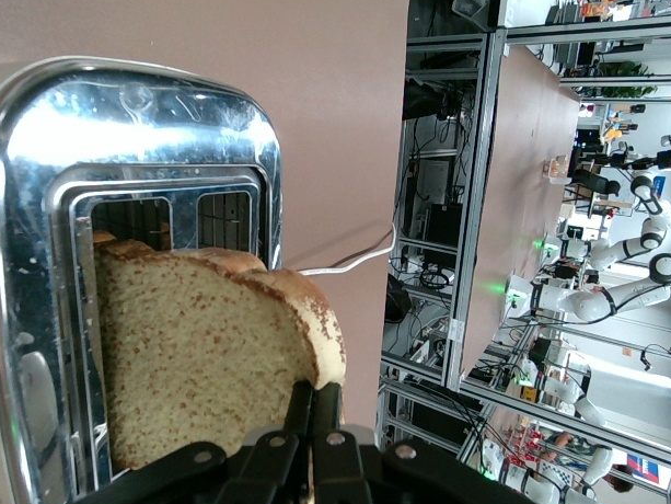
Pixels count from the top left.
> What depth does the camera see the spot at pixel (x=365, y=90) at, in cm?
64.3 cm, roughly.
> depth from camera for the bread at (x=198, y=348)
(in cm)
I'd estimate 17.5 cm.
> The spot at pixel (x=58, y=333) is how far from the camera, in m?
I'd say 0.168 m.
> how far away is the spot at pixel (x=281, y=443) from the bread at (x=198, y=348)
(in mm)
Roughly 74 mm.
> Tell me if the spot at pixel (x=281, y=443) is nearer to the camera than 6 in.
yes
